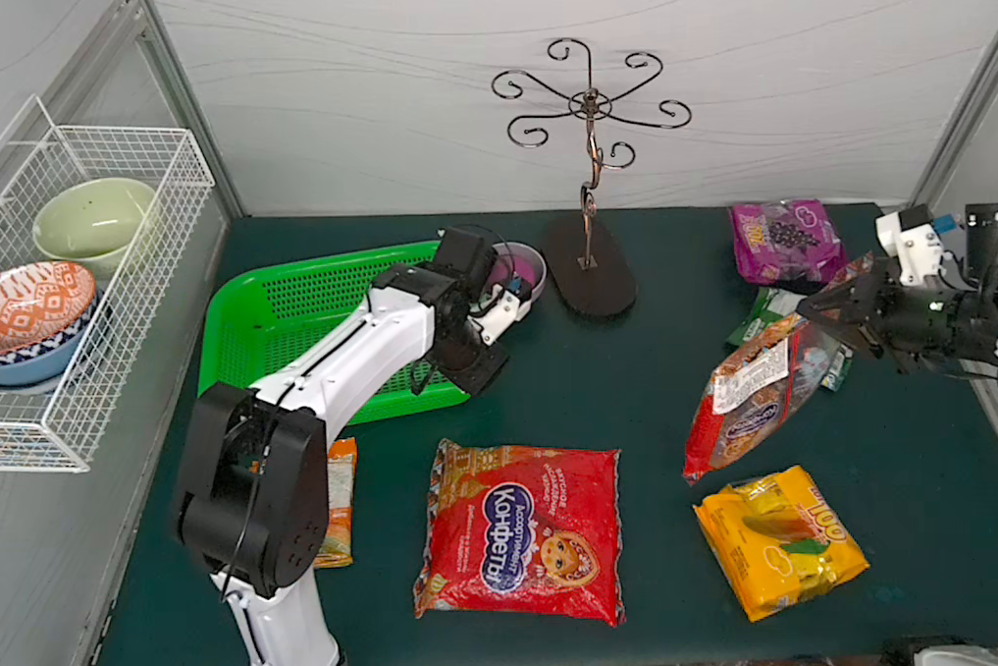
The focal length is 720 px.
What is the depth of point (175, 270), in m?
0.75
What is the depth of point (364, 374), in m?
0.57
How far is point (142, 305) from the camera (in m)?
0.69
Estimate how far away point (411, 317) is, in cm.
63.4
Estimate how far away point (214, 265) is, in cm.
119.3
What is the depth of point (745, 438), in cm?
78.9
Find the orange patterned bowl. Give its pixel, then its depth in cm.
(5, 308), 64.3 cm
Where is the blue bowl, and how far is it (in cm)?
(39, 363), 58.0 cm
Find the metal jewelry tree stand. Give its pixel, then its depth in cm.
(590, 262), 114.5 cm
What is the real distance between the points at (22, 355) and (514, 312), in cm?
47.7
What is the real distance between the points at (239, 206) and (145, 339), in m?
0.60
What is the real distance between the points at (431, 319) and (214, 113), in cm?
70.2
